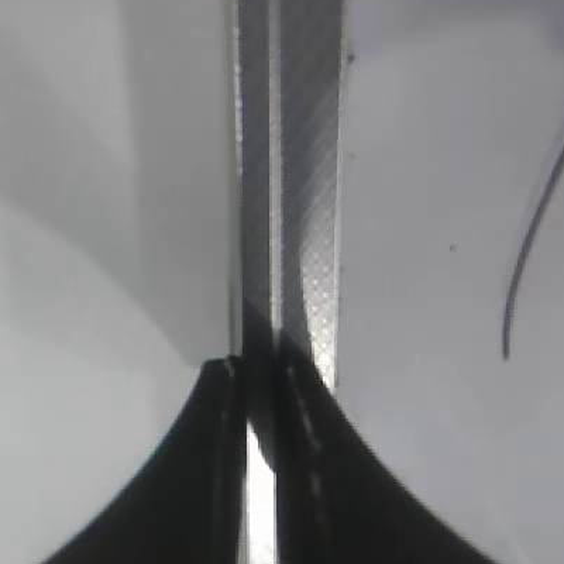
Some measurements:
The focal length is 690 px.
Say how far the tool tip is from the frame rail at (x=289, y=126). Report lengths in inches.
Around 2.1 inches, I'd say.
